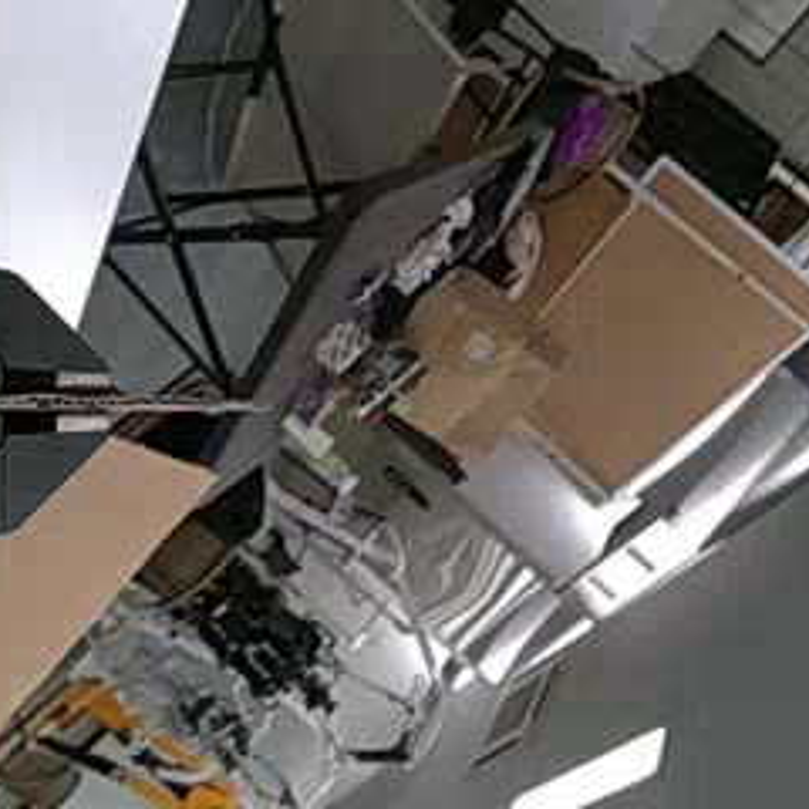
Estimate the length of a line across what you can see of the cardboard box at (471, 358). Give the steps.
Physical size ≈ 36.5 cm
Opposite edges: (414, 424), (516, 307)
Size in pixels = sqrt((516 - 414)^2 + (424 - 307)^2) = 155 px
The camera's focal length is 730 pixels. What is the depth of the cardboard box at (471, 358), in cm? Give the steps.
Distance from the camera = focal length * physical size / size in pixels = 730 * 36.5 / 155 = 171.9 cm
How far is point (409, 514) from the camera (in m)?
4.864
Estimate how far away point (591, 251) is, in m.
3.053
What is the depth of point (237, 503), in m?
1.951
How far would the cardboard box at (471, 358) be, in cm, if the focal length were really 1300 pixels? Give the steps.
Distance from the camera = focal length * physical size / size in pixels = 1300 * 36.5 / 155 = 306.1 cm
